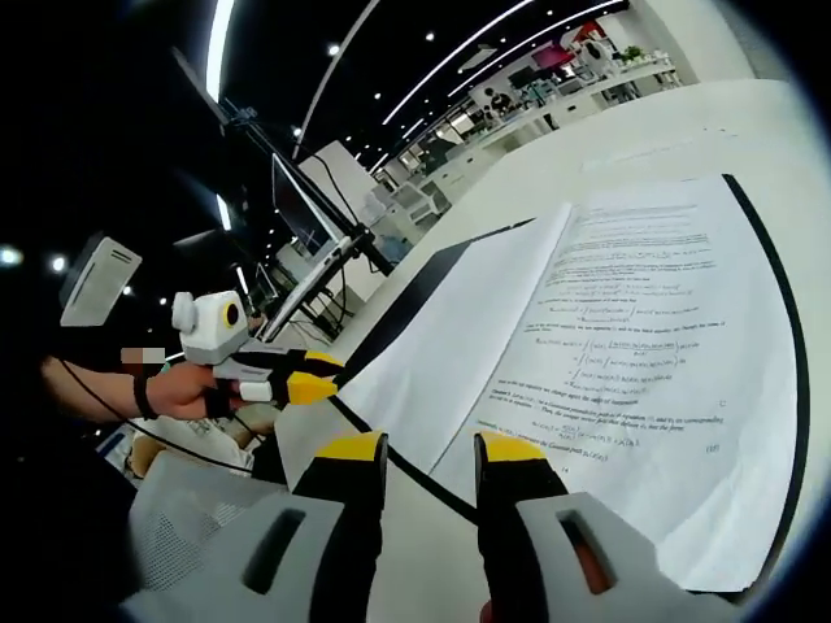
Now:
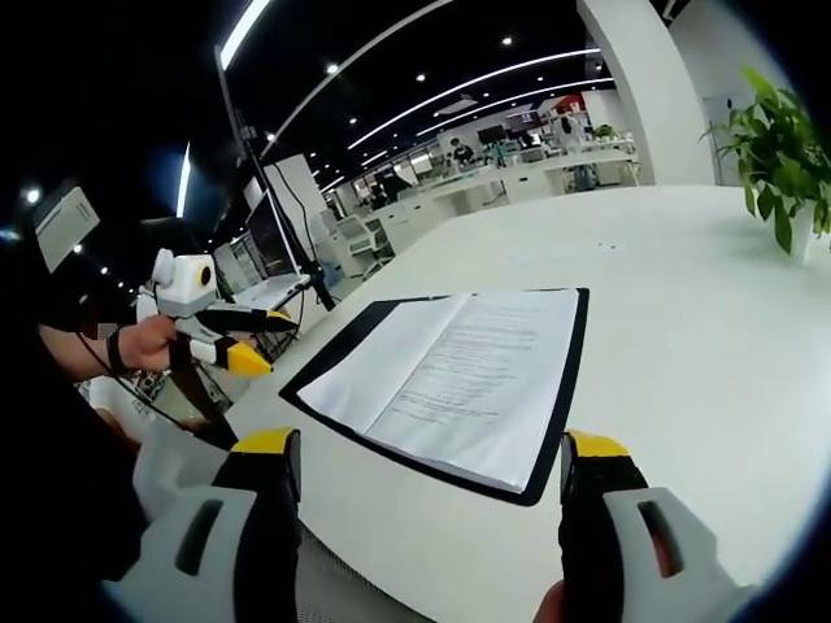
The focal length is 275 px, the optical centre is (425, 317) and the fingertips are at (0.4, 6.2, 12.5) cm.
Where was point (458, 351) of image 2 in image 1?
[587, 287]
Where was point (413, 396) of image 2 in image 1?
[519, 391]
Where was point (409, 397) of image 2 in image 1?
[511, 394]
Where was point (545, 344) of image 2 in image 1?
[732, 255]
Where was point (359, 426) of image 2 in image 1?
[423, 454]
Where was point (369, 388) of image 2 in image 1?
[439, 381]
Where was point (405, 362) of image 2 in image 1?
[496, 324]
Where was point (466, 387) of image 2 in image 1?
[628, 358]
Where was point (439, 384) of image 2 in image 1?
[568, 359]
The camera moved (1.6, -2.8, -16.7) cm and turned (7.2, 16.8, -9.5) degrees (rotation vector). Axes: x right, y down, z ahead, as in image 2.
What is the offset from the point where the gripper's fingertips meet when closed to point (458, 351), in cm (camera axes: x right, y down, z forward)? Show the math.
In image 1: (587, 287)
Lens distortion: too large to triangulate
Depth by eye: about 35.6 cm
Right of the camera = (x - centre x) * depth / focal length = (458 - 425) * 35.6 / 275 = 4.3 cm
Down from the camera = (y - centre y) * depth / focal length = (351 - 317) * 35.6 / 275 = 4.4 cm
Offset = (right, down, depth) - fingertips = (4.3, 4.4, 35.6) - (0.4, 6.2, 12.5) = (3.9, -1.8, 23.1) cm
Between the fingers? no
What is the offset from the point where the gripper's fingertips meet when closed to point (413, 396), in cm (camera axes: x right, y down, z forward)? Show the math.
In image 1: (519, 391)
Lens distortion: small
Without the rotation = (519, 391) rotated by (-7.2, -16.8, 9.5) degrees = (421, 433)
Parallax in y = 433 - 396 = 37 px
Pixels from centre = 433 - 317 = 116 px
Depth = (focal length * move down - pixels from centre * move ahead) / parallax = (275 * (-2.8) - 116 * (-16.7)) / 37 = (-770 - (-1937.2)) / 37 = 1167.2 / 37 = 31.5 cm
Right of the camera: about -1.4 cm
Down from the camera: about 9.4 cm
Offset = (right, down, depth) - fingertips = (-1.4, 9.4, 31.5) - (0.4, 6.2, 12.5) = (-1.8, 3.2, 19.0) cm
Between the fingers? no
